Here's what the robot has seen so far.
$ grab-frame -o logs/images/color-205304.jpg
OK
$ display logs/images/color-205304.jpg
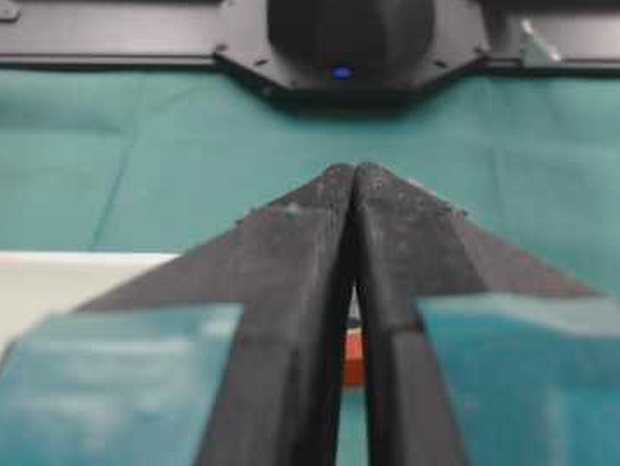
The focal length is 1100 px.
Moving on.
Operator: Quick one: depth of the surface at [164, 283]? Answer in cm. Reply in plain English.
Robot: The z-distance from the camera to the surface at [164, 283] is 11.1cm.
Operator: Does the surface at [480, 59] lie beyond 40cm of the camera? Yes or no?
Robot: Yes.
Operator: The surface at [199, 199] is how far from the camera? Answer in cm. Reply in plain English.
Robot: The distance between the lens and the surface at [199, 199] is 69.3cm.
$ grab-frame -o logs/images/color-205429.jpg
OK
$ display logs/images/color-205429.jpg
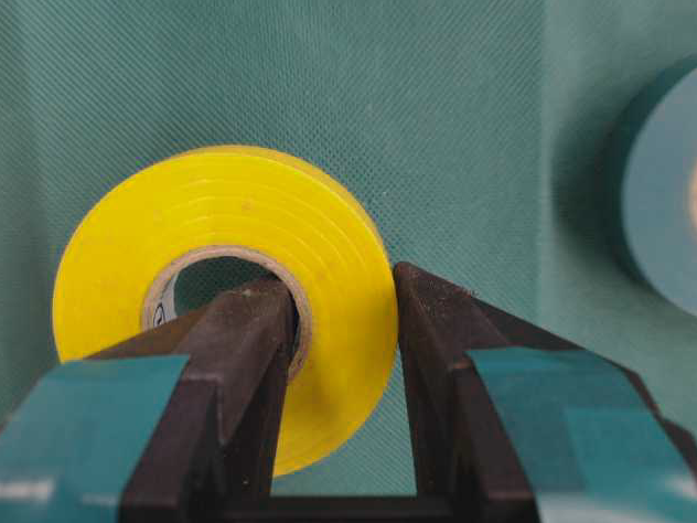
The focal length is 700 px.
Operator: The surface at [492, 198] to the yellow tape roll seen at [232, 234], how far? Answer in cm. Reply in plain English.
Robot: The segment joining the surface at [492, 198] and the yellow tape roll seen at [232, 234] has a length of 8.3cm.
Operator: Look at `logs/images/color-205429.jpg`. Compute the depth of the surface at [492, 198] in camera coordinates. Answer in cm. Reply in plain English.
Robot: Relative to the camera, the surface at [492, 198] sits at a depth of 19.2cm.
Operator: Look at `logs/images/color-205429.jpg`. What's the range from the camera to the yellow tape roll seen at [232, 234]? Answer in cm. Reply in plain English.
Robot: The distance from the camera to the yellow tape roll seen at [232, 234] is 13.8cm.
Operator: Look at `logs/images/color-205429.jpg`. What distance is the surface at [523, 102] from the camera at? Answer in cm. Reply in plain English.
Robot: The surface at [523, 102] sits 18.6cm from the camera.
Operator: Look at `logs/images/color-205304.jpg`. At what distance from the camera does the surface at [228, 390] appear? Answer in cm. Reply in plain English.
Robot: The surface at [228, 390] is at a depth of 9.1cm.
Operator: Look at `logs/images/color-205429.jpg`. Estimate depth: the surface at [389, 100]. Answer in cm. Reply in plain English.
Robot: Relative to the camera, the surface at [389, 100] sits at a depth of 18.6cm.
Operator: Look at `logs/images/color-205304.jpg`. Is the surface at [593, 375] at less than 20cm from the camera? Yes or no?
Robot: Yes.
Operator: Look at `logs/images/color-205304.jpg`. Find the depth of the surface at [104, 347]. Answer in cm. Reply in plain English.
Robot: The surface at [104, 347] appears at a camera distance of 9.4cm.
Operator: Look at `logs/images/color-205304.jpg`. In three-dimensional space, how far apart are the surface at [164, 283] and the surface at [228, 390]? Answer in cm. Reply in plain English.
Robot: Going straight from the surface at [164, 283] to the surface at [228, 390] covers 2.2cm.
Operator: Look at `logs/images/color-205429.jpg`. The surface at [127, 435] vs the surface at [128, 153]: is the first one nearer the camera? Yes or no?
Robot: Yes.
